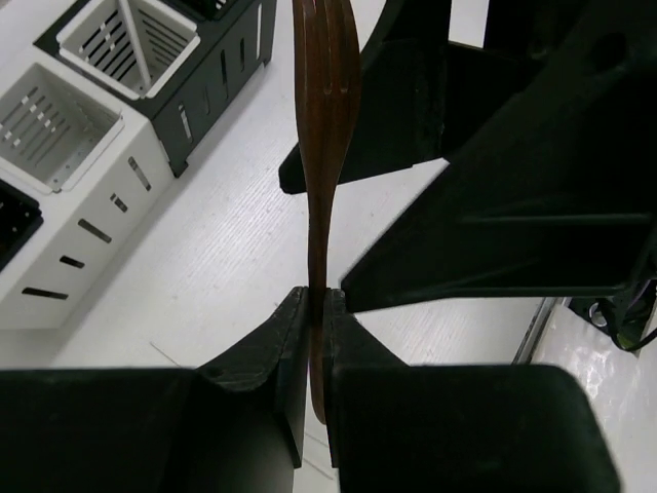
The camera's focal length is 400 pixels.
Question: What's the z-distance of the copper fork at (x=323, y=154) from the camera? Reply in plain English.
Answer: The estimated depth of the copper fork at (x=323, y=154) from the camera is 11.8 cm.

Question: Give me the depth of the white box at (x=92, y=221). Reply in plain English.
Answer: In this image, the depth of the white box at (x=92, y=221) is roughly 32.2 cm.

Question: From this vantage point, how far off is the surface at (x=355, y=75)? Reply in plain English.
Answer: Measured from the camera, the surface at (x=355, y=75) is 11.2 cm away.

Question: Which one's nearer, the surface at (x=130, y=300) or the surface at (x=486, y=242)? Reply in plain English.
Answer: Looking at the surface at (x=130, y=300) and the surface at (x=486, y=242), the camera sits closer to the surface at (x=486, y=242).

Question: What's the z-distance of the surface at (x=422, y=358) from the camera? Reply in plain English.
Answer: The photo places the surface at (x=422, y=358) at a depth of 45.8 cm.

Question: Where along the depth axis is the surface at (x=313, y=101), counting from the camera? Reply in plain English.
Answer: The distance from the camera to the surface at (x=313, y=101) comes out to 11.0 cm.

